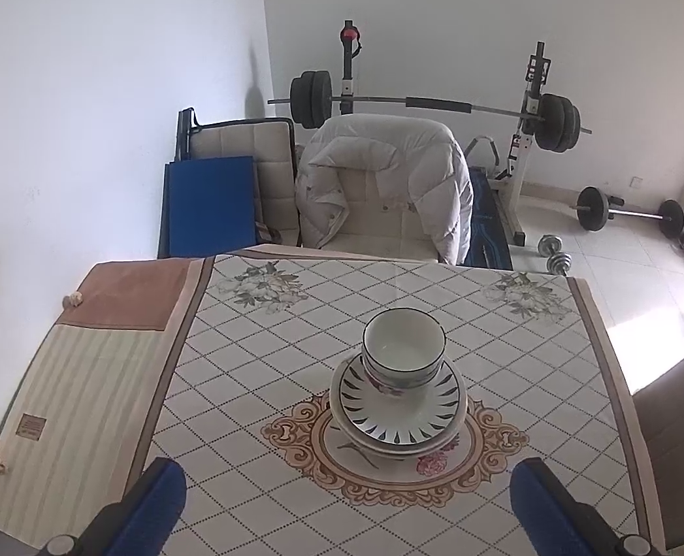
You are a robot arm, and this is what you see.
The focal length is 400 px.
what depth is point x=110, y=161 at
Give it in centimeters. Tell me briefly.
Close to 93.4 cm.

what depth is point x=139, y=368 at
Give it in centimeters. Tell me briefly.
Close to 66.0 cm.

what depth is point x=239, y=328 at
Give it in centimeters. Tell me briefly.
Close to 72.3 cm.

what depth is point x=355, y=171 at
Give it in centimeters. Tell me briefly.
Close to 127.5 cm.

what depth is point x=66, y=185 at
Give it in centimeters. Tell me briefly.
Close to 77.4 cm.

what depth is point x=396, y=480 at
Give it in centimeters. Tell me briefly.
Close to 50.2 cm.

Measure how far point x=239, y=328 and point x=597, y=97 are from each other. Give it in centimeters. Tell me briefly.
About 251.1 cm.

Range to point x=597, y=97, in centimeters? Tell me briefly.
About 196.3 cm.

